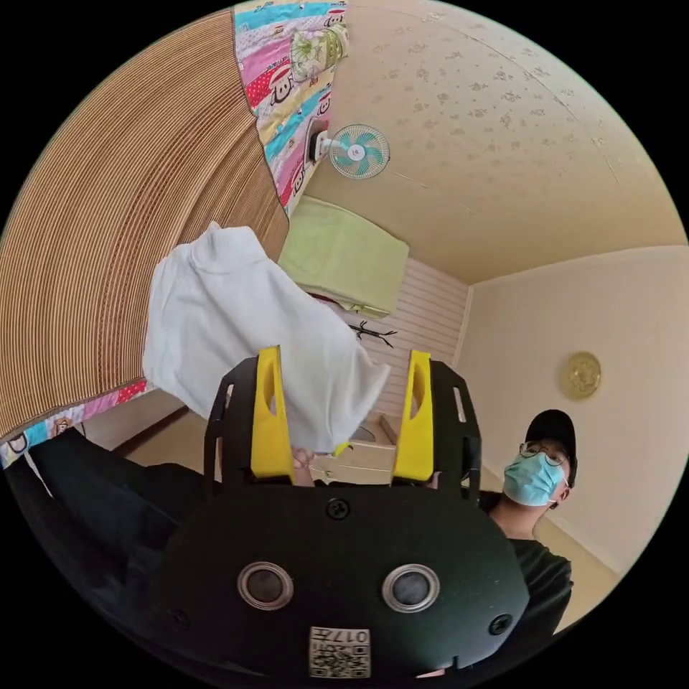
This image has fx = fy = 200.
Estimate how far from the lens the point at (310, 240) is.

76.0 inches

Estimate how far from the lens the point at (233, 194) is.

18.7 inches

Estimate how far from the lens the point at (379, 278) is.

88.3 inches

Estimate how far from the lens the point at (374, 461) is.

66.4 inches

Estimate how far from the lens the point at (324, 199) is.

69.5 inches

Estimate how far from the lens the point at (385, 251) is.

86.4 inches

